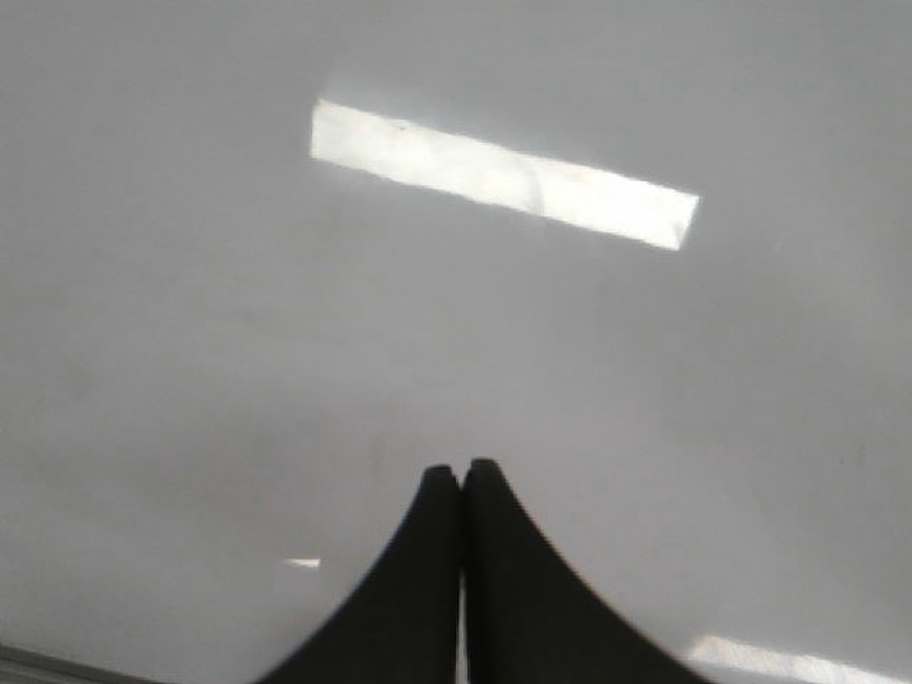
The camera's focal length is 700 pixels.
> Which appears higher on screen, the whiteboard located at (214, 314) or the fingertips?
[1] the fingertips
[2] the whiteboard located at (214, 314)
[2] the whiteboard located at (214, 314)
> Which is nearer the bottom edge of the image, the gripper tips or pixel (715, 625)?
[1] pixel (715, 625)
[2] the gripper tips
[1] pixel (715, 625)
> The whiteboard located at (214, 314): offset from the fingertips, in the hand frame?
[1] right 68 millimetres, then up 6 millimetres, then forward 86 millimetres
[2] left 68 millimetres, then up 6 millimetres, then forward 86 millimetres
[2] left 68 millimetres, then up 6 millimetres, then forward 86 millimetres
